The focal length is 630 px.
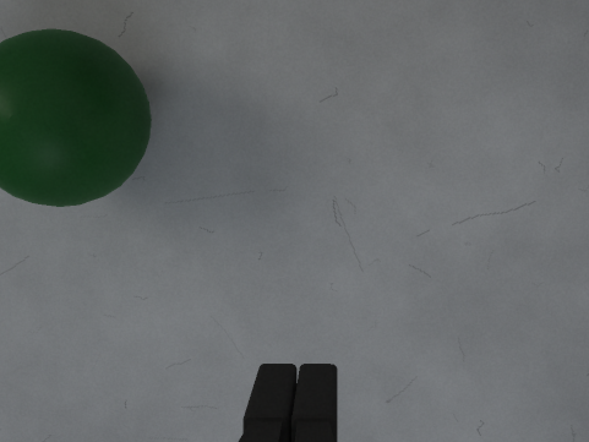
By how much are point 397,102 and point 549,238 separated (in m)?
0.075

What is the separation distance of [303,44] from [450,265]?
0.320 ft

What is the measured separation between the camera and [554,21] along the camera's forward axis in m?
0.215

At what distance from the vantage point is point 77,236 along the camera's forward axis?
0.796ft

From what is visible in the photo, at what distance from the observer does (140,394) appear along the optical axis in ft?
0.825

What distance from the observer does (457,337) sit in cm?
23.7

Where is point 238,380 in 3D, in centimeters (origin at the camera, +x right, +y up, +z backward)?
(-2.2, -6.1, -24.7)

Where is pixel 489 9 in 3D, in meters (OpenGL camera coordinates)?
(0.069, 0.075, -0.216)

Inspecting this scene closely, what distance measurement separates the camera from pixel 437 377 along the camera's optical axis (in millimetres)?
241

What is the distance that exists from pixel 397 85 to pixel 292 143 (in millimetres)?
44

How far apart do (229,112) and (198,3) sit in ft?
0.132

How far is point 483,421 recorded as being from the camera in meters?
0.242

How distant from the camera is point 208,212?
0.237 meters

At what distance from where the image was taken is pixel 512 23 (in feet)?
0.709

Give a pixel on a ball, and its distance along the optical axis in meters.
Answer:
[55,118], 0.179 meters
